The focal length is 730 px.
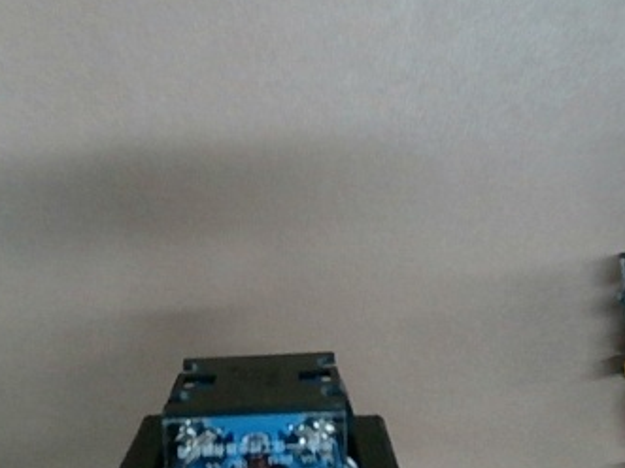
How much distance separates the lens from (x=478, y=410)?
0.245 metres

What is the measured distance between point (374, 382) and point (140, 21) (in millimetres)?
138

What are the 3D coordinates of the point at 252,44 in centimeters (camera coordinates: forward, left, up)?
(22.3, 1.9, 5.9)

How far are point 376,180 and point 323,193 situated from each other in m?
0.017

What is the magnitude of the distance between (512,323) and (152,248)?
119 millimetres

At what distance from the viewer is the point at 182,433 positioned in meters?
0.131

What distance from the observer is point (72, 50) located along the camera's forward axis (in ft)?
0.737

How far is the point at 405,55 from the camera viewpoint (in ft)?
0.732

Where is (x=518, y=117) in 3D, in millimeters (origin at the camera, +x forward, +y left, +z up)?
(226, -64, 36)

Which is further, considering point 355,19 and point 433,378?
point 433,378

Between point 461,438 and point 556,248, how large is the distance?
71 millimetres

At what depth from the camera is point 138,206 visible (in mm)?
234

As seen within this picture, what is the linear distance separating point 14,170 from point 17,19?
1.87 inches

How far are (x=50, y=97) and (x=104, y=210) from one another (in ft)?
0.130

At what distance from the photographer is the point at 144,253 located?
0.777 ft

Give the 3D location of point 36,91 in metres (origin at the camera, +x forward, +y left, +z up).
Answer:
(0.227, 0.087, 0.045)

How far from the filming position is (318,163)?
23.0 cm

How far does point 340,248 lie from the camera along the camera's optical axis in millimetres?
235

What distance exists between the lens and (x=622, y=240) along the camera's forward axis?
0.233 meters
